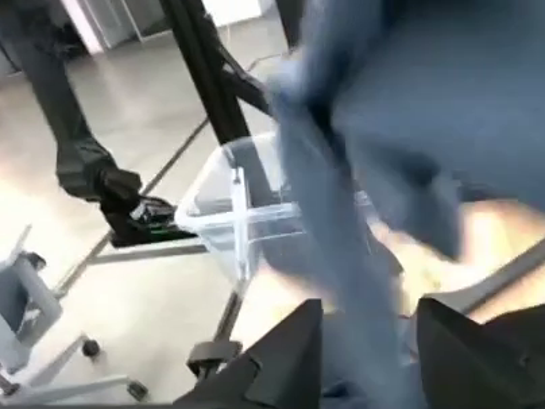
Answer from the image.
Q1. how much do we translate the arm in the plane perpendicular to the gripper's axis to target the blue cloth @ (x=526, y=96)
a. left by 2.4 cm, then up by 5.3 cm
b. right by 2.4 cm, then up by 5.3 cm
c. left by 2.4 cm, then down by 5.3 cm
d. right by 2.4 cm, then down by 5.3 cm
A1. b

